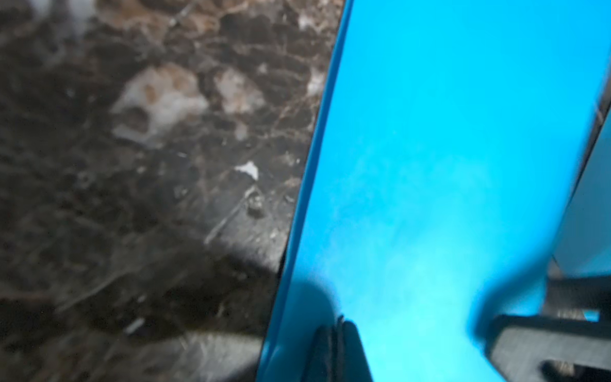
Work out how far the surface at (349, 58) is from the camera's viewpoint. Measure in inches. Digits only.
3.3

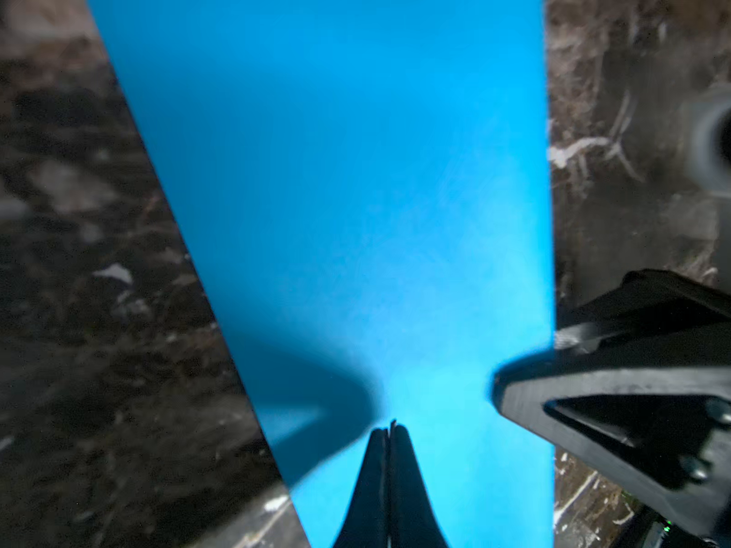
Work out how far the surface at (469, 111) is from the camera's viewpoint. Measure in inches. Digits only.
3.3

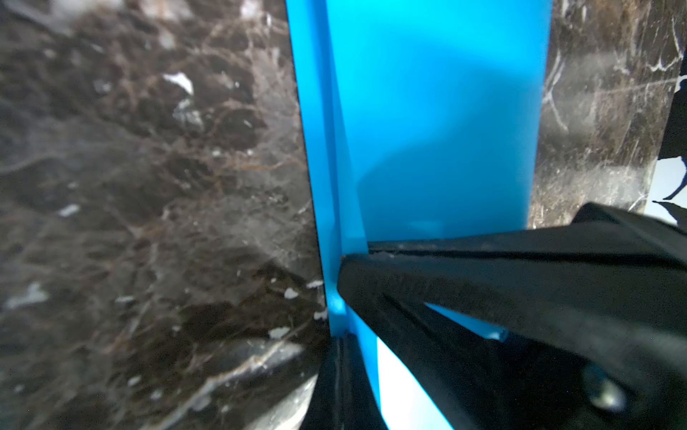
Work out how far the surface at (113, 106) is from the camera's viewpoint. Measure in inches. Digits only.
2.0

